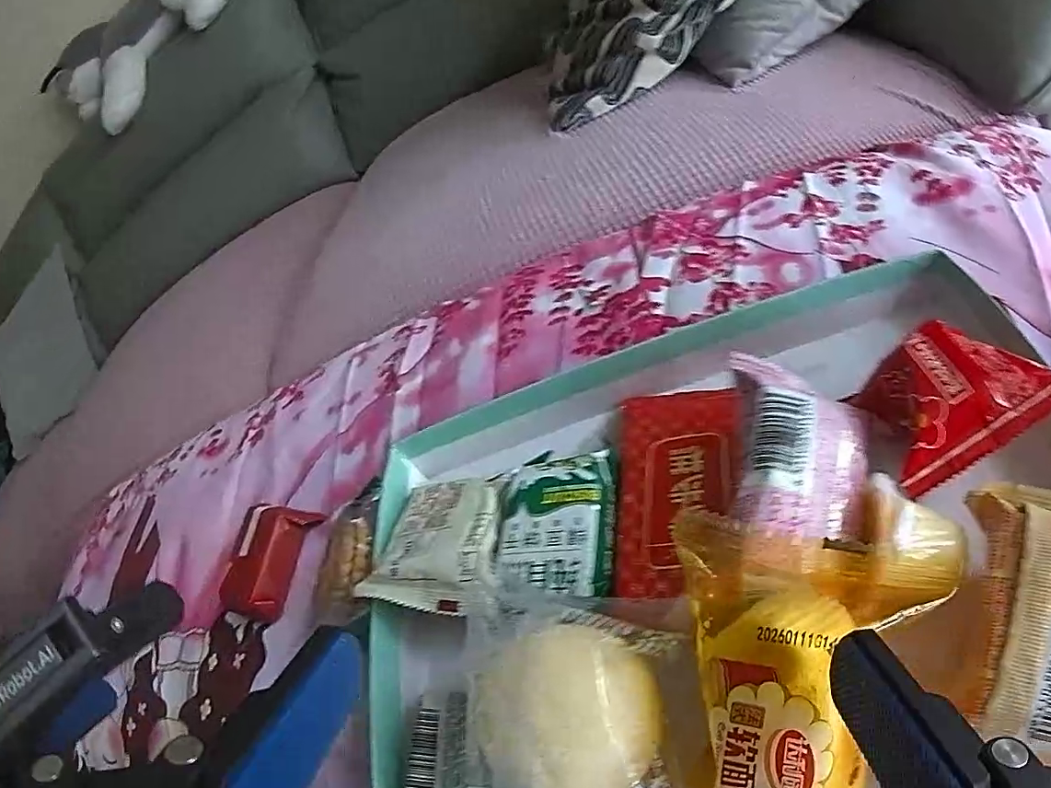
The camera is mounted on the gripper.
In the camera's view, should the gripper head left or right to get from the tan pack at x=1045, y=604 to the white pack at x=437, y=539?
left
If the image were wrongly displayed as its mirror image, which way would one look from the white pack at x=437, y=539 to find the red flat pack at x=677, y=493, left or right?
left
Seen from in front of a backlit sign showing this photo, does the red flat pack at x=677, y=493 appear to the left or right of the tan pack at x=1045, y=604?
left
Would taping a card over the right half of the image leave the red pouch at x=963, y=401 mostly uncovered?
no
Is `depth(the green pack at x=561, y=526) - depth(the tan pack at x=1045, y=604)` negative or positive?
positive
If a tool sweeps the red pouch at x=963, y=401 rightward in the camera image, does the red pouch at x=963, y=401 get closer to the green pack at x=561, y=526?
no
